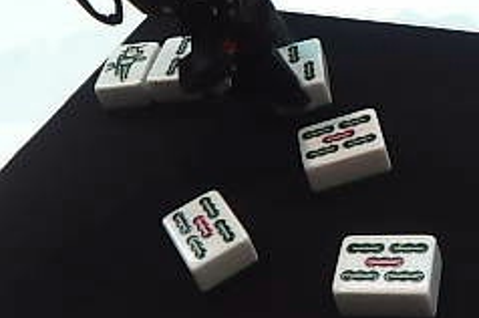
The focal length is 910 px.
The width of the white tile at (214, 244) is 3.2 centimetres.
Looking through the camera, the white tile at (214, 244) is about 44.1 centimetres away.
